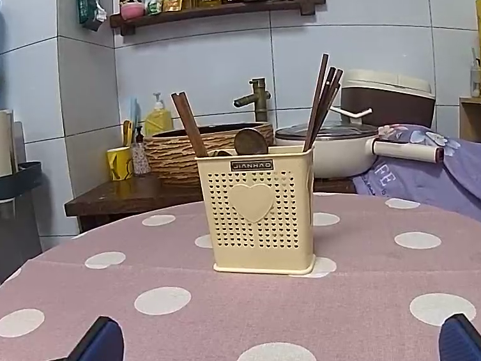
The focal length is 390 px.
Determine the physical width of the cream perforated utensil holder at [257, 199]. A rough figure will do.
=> About 13 cm.
